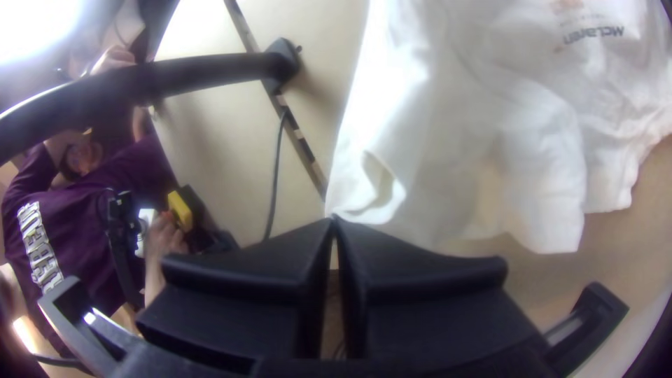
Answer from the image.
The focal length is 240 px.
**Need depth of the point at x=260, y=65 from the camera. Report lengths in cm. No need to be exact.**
20 cm

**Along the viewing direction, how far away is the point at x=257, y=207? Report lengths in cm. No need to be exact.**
34 cm

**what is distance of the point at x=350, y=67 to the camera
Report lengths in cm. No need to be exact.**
20 cm

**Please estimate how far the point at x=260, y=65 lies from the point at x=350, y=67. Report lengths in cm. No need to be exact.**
8 cm

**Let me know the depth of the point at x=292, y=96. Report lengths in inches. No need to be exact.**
10 in

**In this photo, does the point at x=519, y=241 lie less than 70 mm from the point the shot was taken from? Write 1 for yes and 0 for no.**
0

